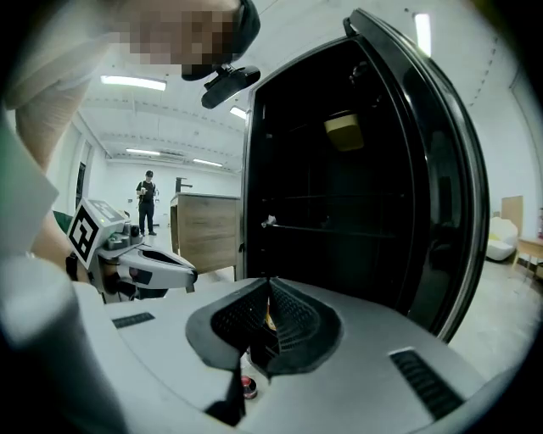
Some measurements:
How far is the wooden cabinet located at column 204, row 233 from where the picture was taken, in meters?
0.80

Say which is more distant from the camera: point column 244, row 108 or point column 164, row 136.
point column 164, row 136

How far does the camera sit from point column 177, row 121, in meters?
2.52

Is point column 218, row 126 or point column 160, row 196 the nearer one?
point column 218, row 126

distance camera point column 165, row 208
[meters]
4.55

What depth does the camera see point column 259, row 108 at, in meters?
0.33

